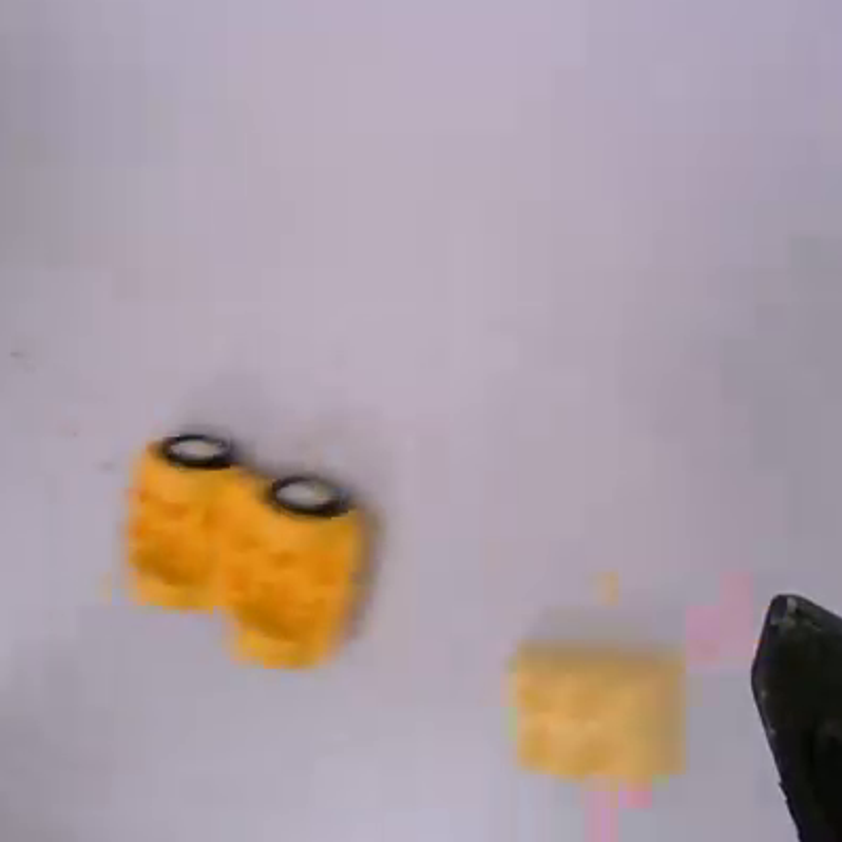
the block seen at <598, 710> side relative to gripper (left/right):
Right
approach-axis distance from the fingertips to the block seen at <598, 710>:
0.108 m
